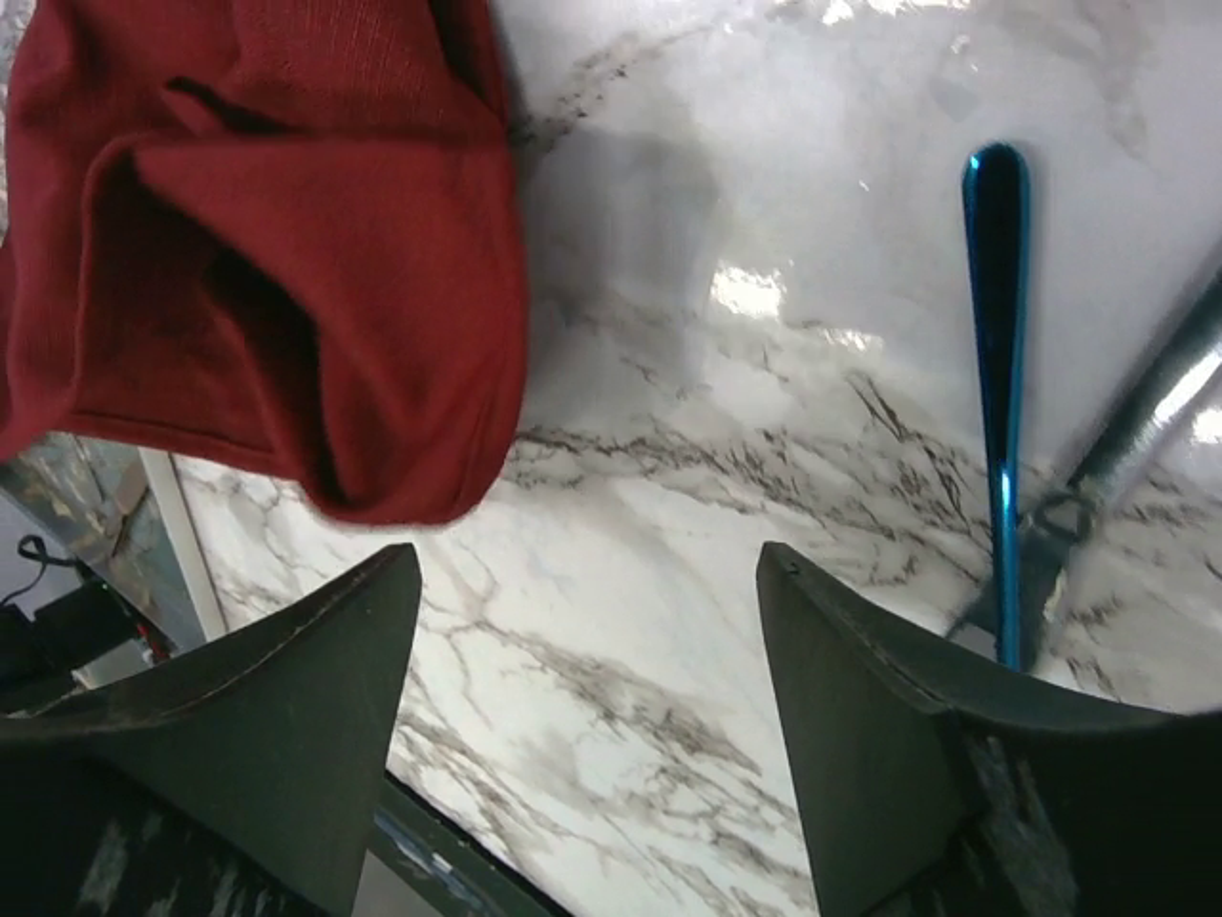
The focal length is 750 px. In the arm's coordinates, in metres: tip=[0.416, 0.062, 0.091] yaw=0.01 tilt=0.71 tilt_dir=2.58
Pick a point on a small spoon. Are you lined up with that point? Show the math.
Small spoon: pixel (995, 176)
Where the gripper would land if lowered straight down: (749, 427)
Offset right in the picture: about 0.049 m
Offset up in the picture: about 0.069 m
Picture right, in the arm's axes = (cos(yaw), sin(yaw)) = (cos(0.01), sin(0.01)) = (1.000, 0.010)
Picture up, in the arm's axes = (-sin(yaw), cos(yaw)) = (-0.010, 1.000)
Move = offset right * picture right + offset up * picture up = 0.049 * (1.000, 0.010) + 0.069 * (-0.010, 1.000) = (0.048, 0.069) m
Goal = tip + move = (0.416, 0.062) + (0.048, 0.069) = (0.464, 0.131) m
Distance to move = sqrt(0.048^2 + 0.069^2) = 0.084 m
Lined up (within 0.02 m)? 0.084 >= 0.02, so no
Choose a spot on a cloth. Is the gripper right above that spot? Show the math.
Cloth: pixel (340, 253)
Where the gripper would land if lowered straight down: (749, 427)
Offset right in the picture: about -0.078 m
Offset up in the picture: about 0.049 m
Picture right, in the arm's axes = (cos(yaw), sin(yaw)) = (cos(0.01), sin(0.01)) = (1.000, 0.010)
Picture up, in the arm's axes = (-sin(yaw), cos(yaw)) = (-0.010, 1.000)
Move = offset right * picture right + offset up * picture up = -0.078 * (1.000, 0.010) + 0.049 * (-0.010, 1.000) = (-0.078, 0.048) m
Goal = tip + move = (0.416, 0.062) + (-0.078, 0.048) = (0.338, 0.110) m
Distance to move = sqrt((-0.078)^2 + 0.048^2) = 0.092 m
Lined up (within 0.02 m)? 0.092 >= 0.02, so no
